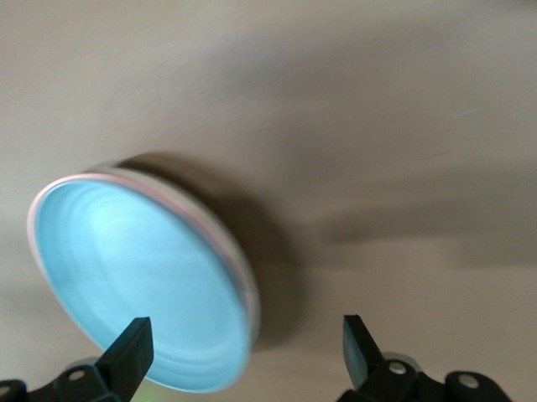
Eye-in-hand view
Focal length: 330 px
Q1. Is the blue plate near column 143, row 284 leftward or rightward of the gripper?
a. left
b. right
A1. a

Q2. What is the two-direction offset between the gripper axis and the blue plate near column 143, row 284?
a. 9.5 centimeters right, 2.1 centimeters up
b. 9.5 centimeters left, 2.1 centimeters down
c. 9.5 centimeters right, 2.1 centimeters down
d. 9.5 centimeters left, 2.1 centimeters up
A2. b

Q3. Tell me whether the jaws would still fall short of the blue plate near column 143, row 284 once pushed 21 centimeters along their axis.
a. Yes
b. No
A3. b

